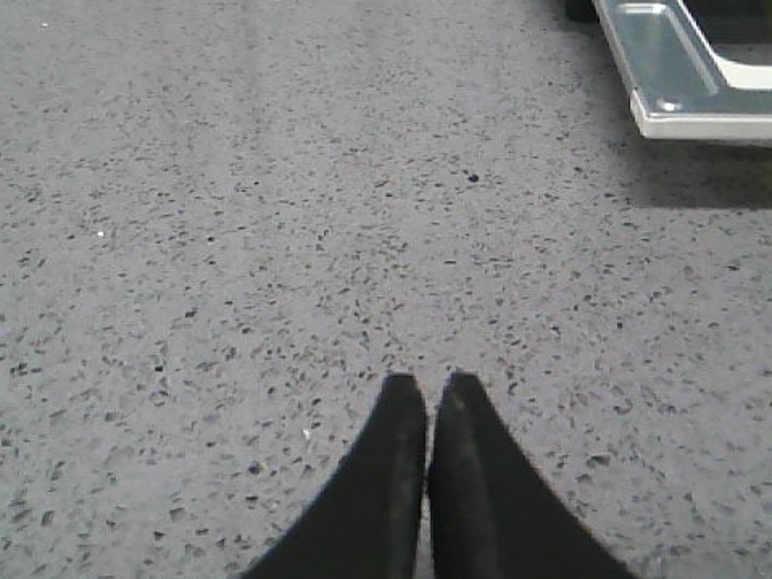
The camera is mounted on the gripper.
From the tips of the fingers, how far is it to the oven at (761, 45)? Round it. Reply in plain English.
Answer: roughly 30 cm
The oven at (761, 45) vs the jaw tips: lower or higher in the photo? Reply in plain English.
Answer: The oven at (761, 45) is higher in the photo.
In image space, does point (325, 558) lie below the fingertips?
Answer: yes
